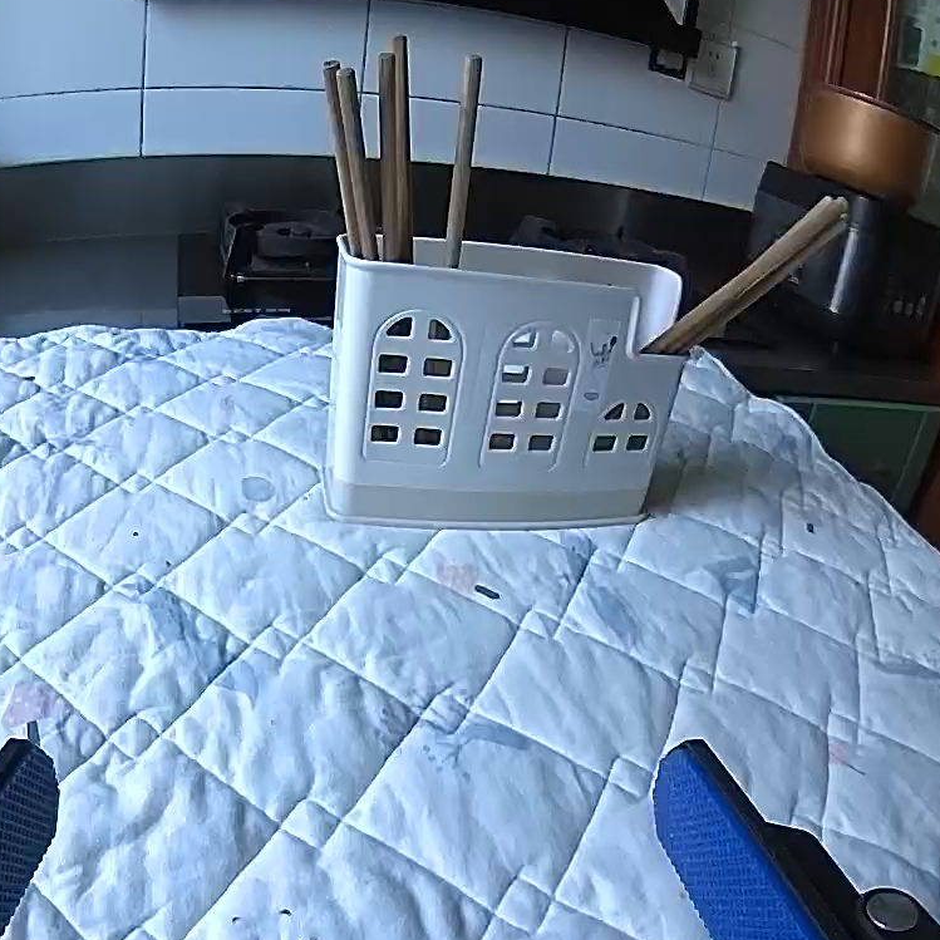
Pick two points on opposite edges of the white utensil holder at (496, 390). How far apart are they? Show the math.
True span ≈ 15.6 cm
Edge pixels: (499, 527), (514, 246)
Apparent span = √((514 - 499)² + (527 - 246)²) = 281 px
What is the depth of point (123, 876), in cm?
22.8
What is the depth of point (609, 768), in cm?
28.6
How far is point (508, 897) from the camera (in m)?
0.234
